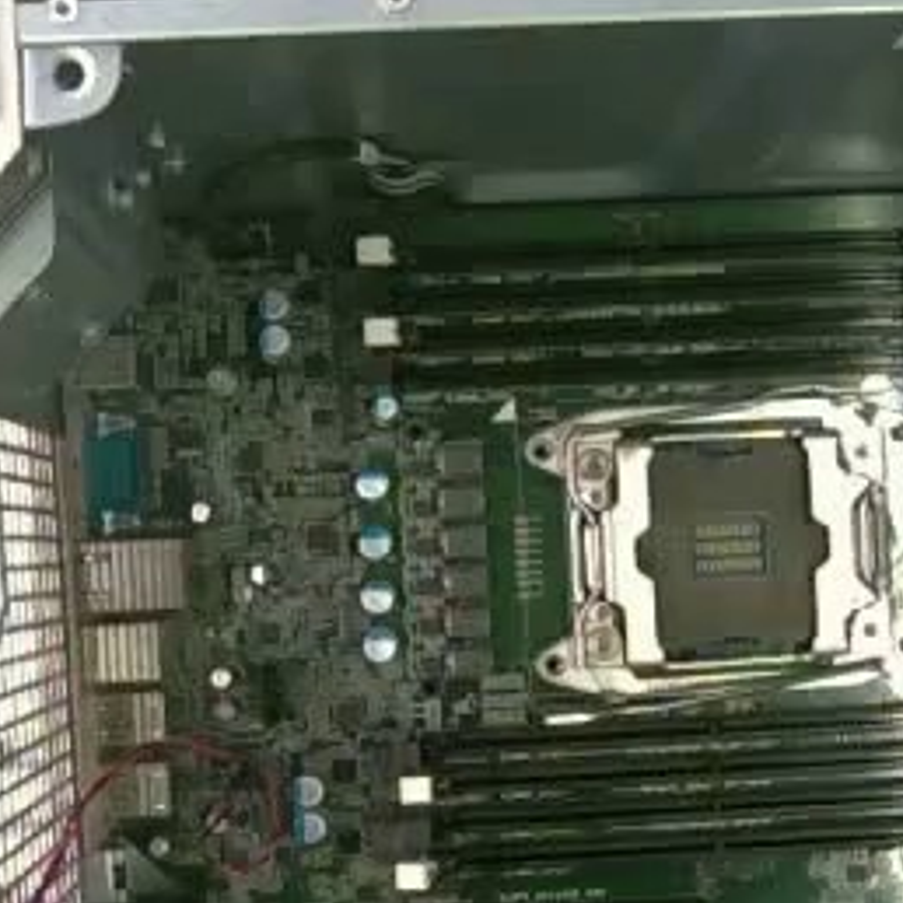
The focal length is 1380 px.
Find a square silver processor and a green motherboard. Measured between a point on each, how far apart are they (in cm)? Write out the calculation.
Square silver processor: at (726, 544), depth ≈ 35.9 cm
Green motherboard: at (460, 554), depth ≈ 35.5 cm
Difference across the image ≈ 6.9 cm
Depth difference = 35.9 - 35.5 = 0.4 cm
Total distance = sqrt(difference across the image^2 + depth difference^2) = sqrt(6.9^2 + 0.4^2) = 6.9 cm
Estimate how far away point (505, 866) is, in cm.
36.0
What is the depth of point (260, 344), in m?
0.353
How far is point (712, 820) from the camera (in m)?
0.363
